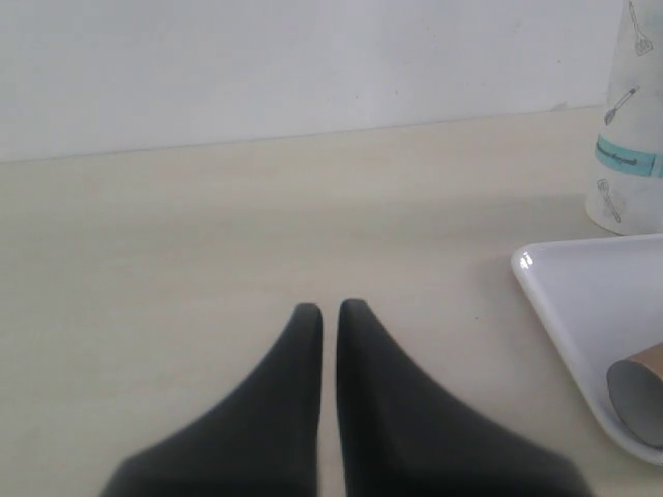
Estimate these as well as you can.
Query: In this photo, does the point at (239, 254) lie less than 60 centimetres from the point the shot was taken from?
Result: yes
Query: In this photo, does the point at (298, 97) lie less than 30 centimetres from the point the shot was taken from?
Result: no
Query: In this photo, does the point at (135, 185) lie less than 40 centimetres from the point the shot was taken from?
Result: no
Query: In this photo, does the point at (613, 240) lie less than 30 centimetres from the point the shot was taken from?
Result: no
